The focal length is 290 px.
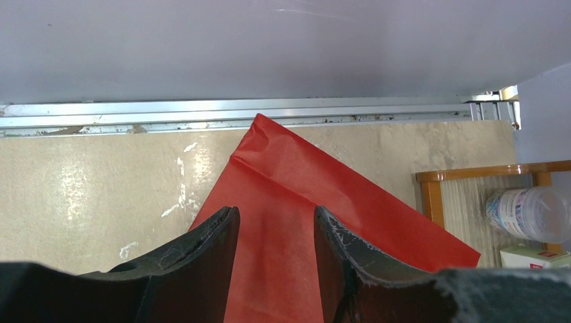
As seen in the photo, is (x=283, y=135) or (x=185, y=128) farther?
(x=185, y=128)

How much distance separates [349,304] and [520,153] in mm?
467

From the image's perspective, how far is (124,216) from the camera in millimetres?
267

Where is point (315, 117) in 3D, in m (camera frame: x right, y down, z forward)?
(0.031, -0.057, 0.351)

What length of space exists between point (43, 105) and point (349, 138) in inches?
12.70

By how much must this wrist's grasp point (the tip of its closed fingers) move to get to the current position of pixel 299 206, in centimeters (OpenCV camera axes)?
(1.4, 0.7, 6.7)

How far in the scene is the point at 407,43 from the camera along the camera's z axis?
0.833ft

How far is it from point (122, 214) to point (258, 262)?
151 mm

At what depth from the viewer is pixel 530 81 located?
390 millimetres

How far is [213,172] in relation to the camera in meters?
0.290

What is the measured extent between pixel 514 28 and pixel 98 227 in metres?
0.405

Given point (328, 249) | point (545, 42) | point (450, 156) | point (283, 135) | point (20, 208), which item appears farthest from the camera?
point (450, 156)

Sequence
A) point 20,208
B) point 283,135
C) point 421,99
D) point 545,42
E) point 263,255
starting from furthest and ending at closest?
point 421,99
point 545,42
point 20,208
point 283,135
point 263,255

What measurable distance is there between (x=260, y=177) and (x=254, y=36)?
108mm

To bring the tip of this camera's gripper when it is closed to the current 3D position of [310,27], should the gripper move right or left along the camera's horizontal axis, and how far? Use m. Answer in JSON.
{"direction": "right", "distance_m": 0.023}

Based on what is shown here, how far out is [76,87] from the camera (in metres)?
0.273

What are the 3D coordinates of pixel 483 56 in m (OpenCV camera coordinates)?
(0.199, -0.111, 0.295)

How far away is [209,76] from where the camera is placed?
28.0 centimetres

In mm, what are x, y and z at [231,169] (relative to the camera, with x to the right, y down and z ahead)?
(-44, 4, 217)

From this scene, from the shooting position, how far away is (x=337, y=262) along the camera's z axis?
8.1 centimetres

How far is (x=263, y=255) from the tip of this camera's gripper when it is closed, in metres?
0.067

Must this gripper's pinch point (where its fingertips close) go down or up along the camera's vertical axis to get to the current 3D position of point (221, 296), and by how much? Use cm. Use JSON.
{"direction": "down", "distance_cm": 2.7}

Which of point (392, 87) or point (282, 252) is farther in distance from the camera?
point (392, 87)

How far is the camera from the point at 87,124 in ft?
0.939

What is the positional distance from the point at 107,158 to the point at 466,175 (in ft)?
1.205

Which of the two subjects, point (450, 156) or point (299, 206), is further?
point (450, 156)

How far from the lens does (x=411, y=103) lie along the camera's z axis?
0.385 metres
